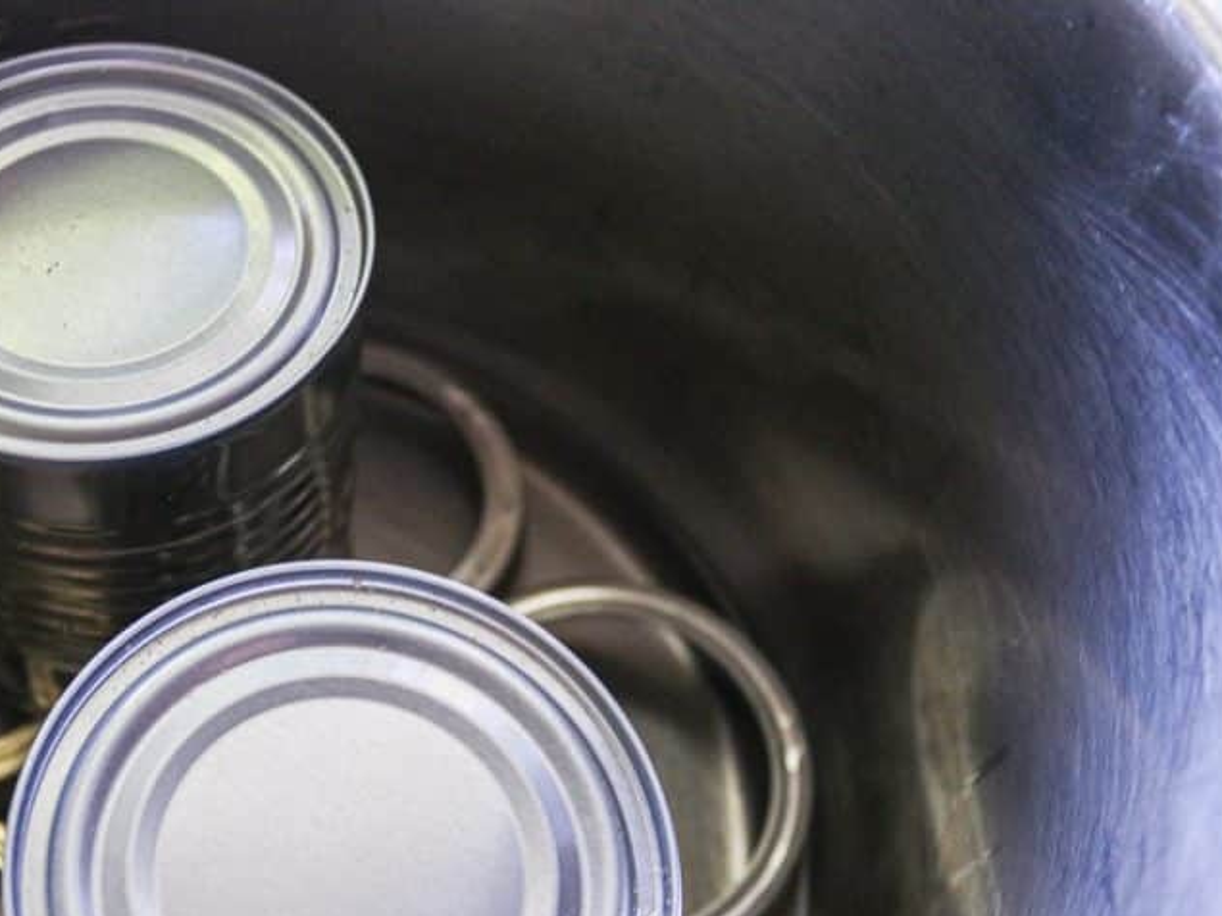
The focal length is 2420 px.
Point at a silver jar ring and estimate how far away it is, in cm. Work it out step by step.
Pixel: (774, 741)
Endpoints: (657, 591), (774, 903)
Size in pixels = √((774 − 657)² + (903 − 591)²) = 333 px
Actual size ≈ 5.6 cm
Distance = focal length × actual size / size in pixels = 2420 × 5.6 / 333 = 40.7 cm
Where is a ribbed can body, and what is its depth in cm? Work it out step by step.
Pixel: (104, 335)
Endpoints: (45, 703), (141, 47)
Size in pixels = √((141 − 45)² + (703 − 47)²) = 663 px
Actual size ≈ 9.5 cm
Distance = focal length × actual size / size in pixels = 2420 × 9.5 / 663 = 34.7 cm
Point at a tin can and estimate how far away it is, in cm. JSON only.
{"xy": [341, 899], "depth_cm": 30.6}
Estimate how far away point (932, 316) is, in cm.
37.1
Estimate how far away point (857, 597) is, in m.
0.401
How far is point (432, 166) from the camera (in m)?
0.426
